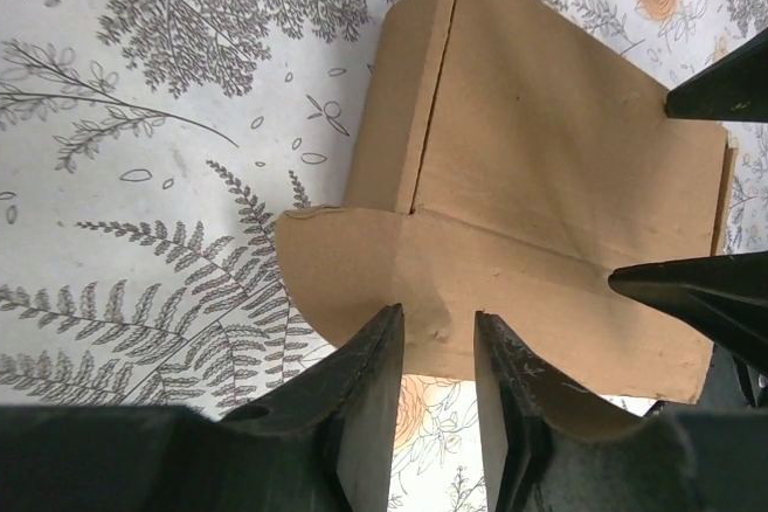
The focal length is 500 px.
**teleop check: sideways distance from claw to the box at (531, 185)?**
right 0.033 meters

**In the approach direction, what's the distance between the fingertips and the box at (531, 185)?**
approx. 0.056 meters

